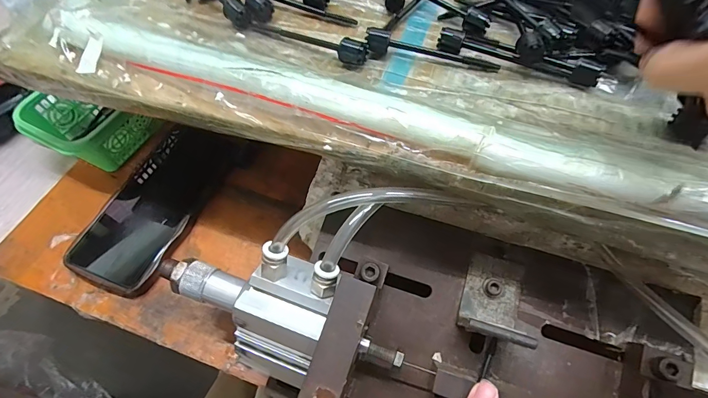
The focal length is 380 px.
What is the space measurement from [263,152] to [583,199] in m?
0.28

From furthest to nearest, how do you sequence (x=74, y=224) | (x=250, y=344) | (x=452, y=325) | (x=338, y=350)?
1. (x=74, y=224)
2. (x=452, y=325)
3. (x=250, y=344)
4. (x=338, y=350)

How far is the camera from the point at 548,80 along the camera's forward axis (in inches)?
9.36

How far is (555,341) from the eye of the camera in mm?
240

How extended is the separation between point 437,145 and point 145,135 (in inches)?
12.53

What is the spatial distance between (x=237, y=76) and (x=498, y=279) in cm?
20.8

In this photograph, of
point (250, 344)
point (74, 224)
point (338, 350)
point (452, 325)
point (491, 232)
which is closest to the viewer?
point (338, 350)

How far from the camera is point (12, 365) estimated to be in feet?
1.94

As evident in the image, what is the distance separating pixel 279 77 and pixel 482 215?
0.569ft

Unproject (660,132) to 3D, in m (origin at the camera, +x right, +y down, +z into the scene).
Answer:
(0.174, -0.038, 0.214)

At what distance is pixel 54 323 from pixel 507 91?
127.4 centimetres

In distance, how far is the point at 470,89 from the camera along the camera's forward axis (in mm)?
235

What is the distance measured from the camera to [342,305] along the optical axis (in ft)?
0.63

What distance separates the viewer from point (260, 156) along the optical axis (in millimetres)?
366

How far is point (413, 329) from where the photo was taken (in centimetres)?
25.0

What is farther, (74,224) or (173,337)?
(74,224)

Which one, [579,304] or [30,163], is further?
[30,163]

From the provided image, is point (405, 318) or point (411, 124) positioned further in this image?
point (405, 318)

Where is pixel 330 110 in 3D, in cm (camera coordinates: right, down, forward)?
(-1.3, -4.9, 20.8)

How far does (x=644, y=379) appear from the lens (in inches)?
8.33

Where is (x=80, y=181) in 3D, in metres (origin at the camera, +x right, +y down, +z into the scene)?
(-0.264, -0.017, 0.363)

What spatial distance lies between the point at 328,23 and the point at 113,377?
47.83 inches

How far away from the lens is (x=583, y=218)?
7.39 inches
